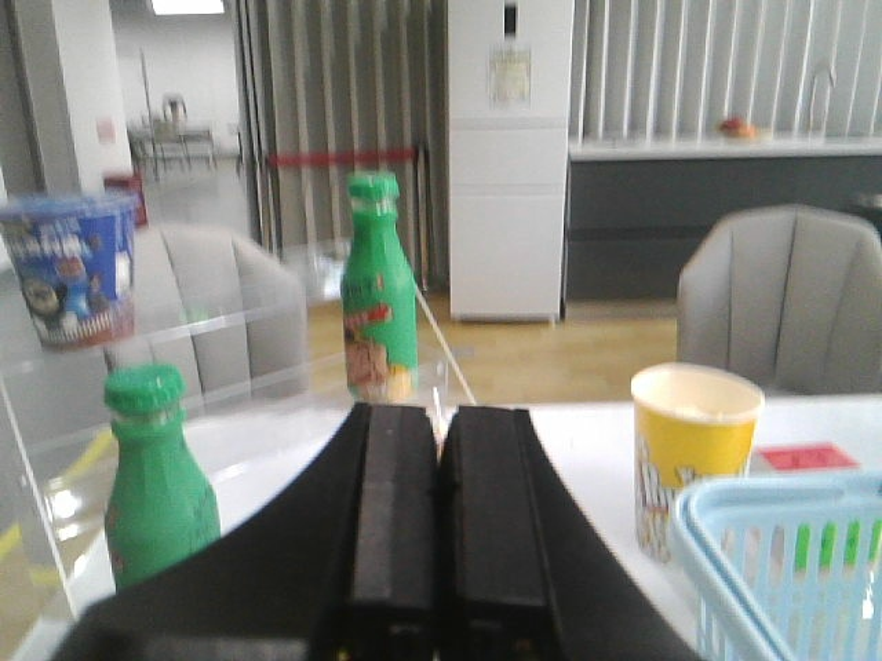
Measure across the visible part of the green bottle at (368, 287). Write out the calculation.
Real span ~ 6.3 cm
Endpoints: (342, 288), (415, 286)
Apparent span = sqrt((415 - 342)**2 + (288 - 286)**2) = 73 px
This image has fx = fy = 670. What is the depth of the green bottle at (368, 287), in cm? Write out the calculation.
Depth = focal length * real span / apparent span = 670 * 6.3 / 73 = 57.8 cm
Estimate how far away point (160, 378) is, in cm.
40.2
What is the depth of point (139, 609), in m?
0.06
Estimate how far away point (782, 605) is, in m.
0.51
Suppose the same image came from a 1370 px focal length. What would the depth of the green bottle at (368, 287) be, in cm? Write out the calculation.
Depth = focal length * real span / apparent span = 1370 * 6.3 / 73 = 118.2 cm
